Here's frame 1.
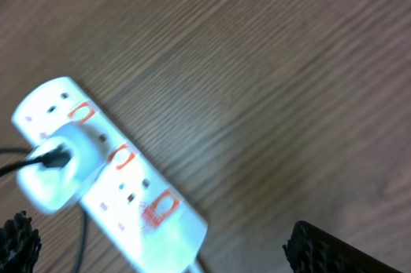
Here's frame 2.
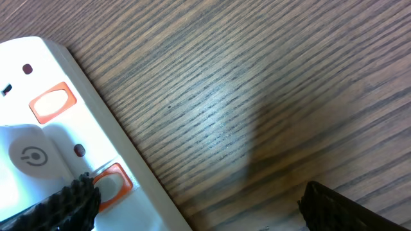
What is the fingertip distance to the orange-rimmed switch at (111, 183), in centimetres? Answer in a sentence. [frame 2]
That's about 4.7 cm.

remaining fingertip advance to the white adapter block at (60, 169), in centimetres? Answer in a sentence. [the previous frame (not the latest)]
The white adapter block at (60, 169) is 8.9 cm ahead.

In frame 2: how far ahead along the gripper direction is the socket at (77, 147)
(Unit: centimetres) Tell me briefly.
1.7 cm from the fingertips.

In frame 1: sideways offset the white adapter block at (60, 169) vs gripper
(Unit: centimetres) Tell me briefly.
Looks like 8.0 cm left.

